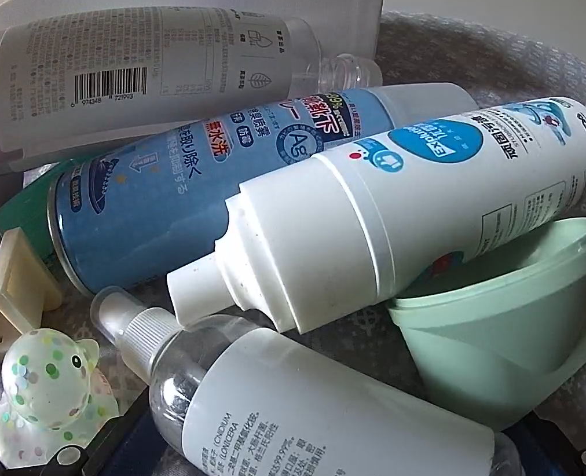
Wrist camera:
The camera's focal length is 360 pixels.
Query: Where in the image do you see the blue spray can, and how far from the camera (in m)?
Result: (189,199), 0.12 meters
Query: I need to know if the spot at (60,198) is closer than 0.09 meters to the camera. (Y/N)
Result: N
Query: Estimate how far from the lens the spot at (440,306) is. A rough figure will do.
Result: 0.08 meters
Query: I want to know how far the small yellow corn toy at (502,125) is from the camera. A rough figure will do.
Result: can't see any small yellow corn toy
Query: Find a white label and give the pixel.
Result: (328,442)
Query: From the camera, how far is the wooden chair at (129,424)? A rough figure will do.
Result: not in view
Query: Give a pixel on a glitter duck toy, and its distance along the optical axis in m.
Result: (50,384), 0.08 meters
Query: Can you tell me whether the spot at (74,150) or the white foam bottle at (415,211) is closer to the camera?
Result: the white foam bottle at (415,211)
